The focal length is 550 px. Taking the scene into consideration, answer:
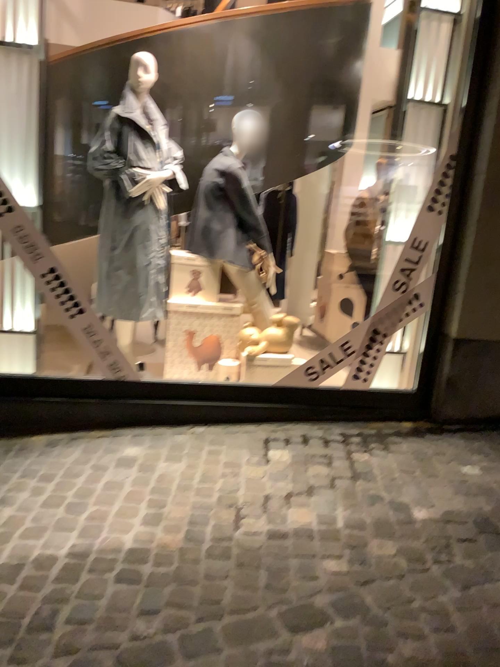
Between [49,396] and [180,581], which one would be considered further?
[49,396]

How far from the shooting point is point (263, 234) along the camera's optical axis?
3439mm

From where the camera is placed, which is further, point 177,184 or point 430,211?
point 177,184

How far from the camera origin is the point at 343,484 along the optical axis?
103 inches

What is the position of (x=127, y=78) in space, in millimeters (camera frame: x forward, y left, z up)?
(3254, 714, 1457)

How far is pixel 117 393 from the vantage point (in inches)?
119

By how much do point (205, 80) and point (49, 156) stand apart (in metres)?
1.10

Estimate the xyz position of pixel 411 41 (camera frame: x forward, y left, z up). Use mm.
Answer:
(3648, -1070, 1873)

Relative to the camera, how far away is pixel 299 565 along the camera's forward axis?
6.68 feet

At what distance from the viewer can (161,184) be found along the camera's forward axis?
3.30 m

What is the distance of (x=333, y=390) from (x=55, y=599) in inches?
74.1

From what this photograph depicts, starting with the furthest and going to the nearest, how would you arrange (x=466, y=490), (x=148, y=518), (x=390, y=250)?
(x=390, y=250) > (x=466, y=490) > (x=148, y=518)

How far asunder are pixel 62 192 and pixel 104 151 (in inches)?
19.1

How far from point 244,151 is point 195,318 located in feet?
3.48

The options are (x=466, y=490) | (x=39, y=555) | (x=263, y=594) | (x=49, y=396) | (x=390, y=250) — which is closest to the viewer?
(x=263, y=594)

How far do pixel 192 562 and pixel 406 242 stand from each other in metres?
2.06

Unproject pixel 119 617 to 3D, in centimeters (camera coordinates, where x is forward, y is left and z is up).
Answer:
(177, 41, -93)

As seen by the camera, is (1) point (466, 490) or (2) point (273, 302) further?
(2) point (273, 302)

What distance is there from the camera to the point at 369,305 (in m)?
3.20

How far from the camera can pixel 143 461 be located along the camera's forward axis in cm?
275

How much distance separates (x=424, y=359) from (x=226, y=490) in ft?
4.91

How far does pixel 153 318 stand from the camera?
132 inches

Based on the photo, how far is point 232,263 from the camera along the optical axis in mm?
3434
